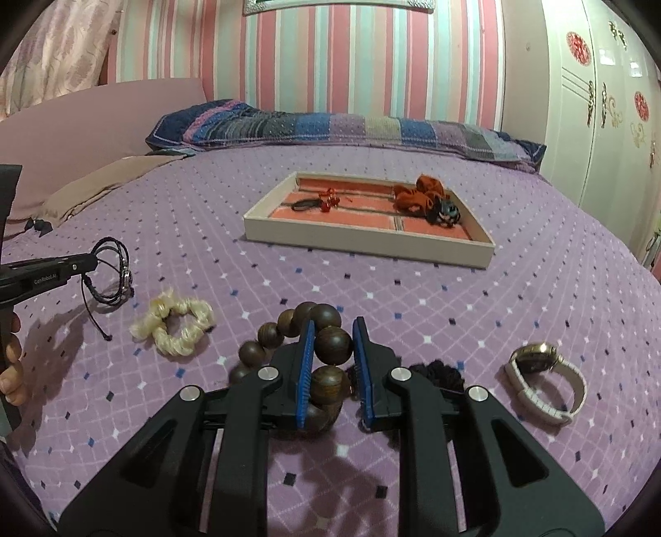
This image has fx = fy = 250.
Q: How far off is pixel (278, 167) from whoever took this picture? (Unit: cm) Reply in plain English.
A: Pixel (278, 167) lies at roughly 69.4 cm from the camera.
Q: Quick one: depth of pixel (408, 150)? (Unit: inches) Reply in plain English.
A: The z-distance from the camera to pixel (408, 150) is 40.5 in.
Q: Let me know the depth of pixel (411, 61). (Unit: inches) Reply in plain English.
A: Pixel (411, 61) sits 49.7 in from the camera.
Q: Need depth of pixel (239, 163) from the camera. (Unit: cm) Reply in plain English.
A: Seen from the camera, pixel (239, 163) lies at a depth of 79.4 cm.
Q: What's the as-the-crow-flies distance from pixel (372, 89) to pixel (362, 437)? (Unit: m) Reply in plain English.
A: The estimated distance from pixel (362, 437) to pixel (372, 89) is 1.854 m.
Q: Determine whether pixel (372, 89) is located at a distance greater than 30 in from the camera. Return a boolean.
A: true
